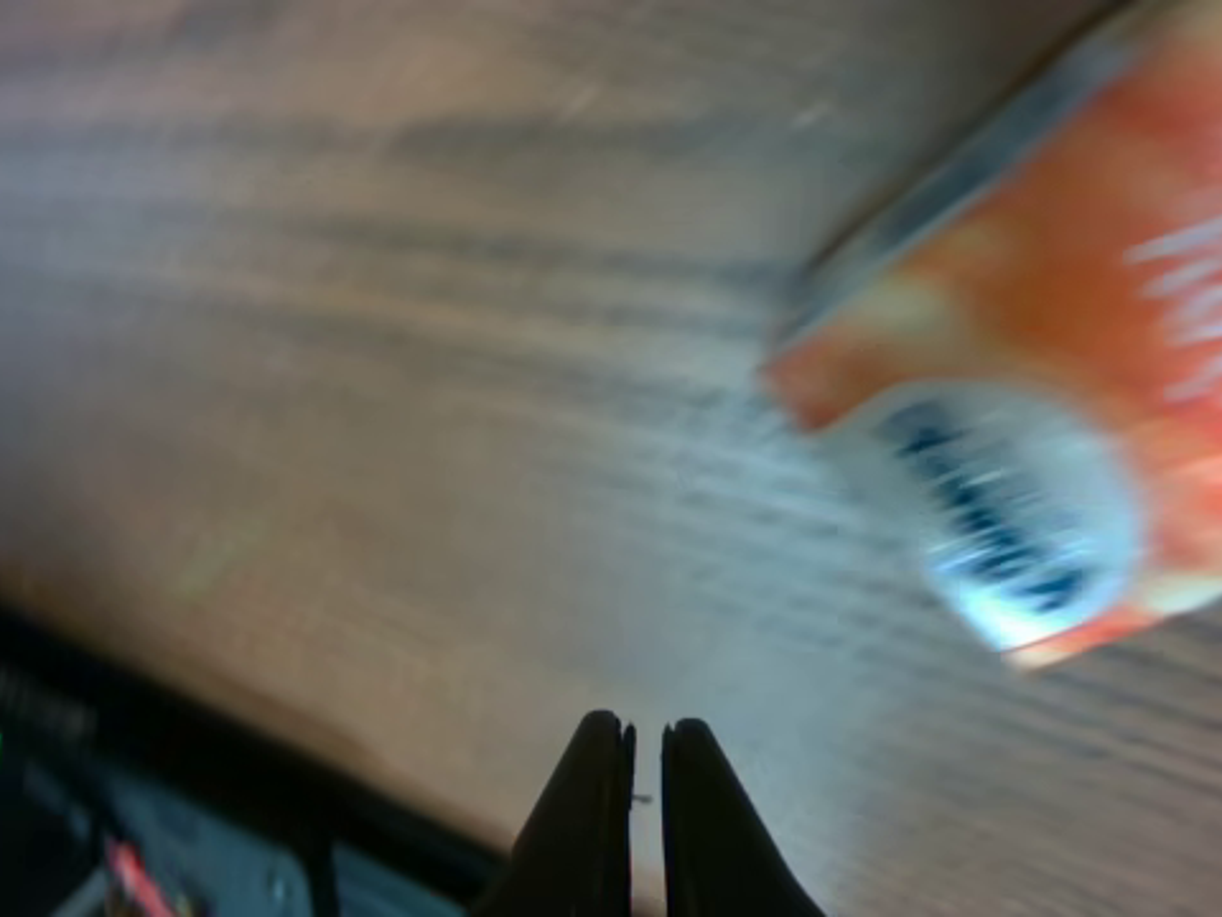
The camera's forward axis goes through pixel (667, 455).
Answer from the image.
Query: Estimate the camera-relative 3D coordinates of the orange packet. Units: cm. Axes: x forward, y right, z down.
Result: [8.1, 4.5, -0.9]
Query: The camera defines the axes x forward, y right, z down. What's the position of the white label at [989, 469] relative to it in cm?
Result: [9.1, 3.6, 0.2]
